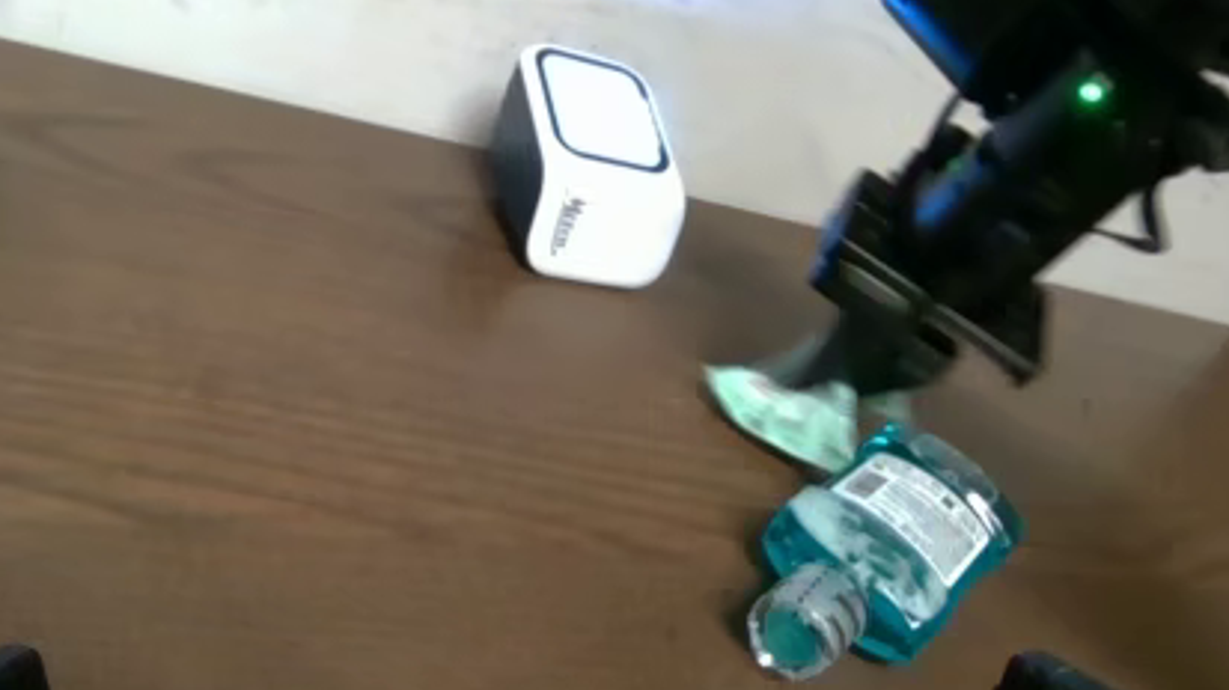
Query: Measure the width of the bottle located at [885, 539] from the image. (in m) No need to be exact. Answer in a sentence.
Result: It's about 0.07 meters across.
